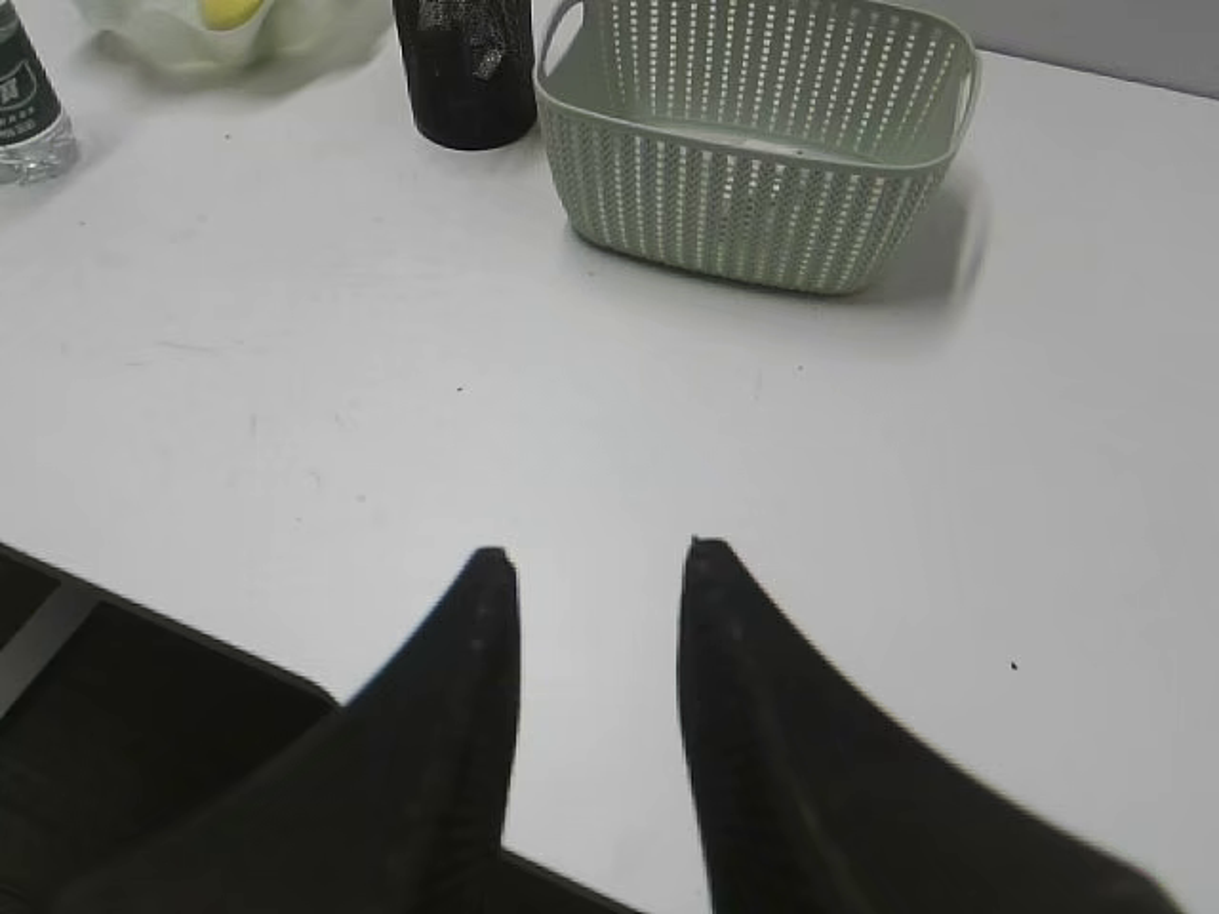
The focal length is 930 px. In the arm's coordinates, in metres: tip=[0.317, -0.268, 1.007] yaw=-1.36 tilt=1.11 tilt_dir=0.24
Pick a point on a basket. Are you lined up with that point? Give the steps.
Basket: pixel (753, 191)
Spot straight below the gripper: below the image
Error right in the image ≈ 0.066 m
Error up in the image ≈ 0.293 m
Image right, in the arm's axes = (cos(yaw), sin(yaw)) = (cos(-1.36), sin(-1.36)) = (0.209, -0.978)
Image up, in the arm's axes = (-sin(yaw), cos(yaw)) = (0.978, 0.209)
Move = error right × image right + error up × image up = 0.066 × (0.209, -0.978) + 0.293 × (0.978, 0.209) = (0.300, -0.003) m
New position = tip + move = (0.317, -0.268) + (0.300, -0.003) = (0.617, -0.271) m
Length of the move = √(0.300² + (-0.003)²) = 0.300 m
Lined up (within 0.02 m)? 0.300 ≥ 0.02, so no
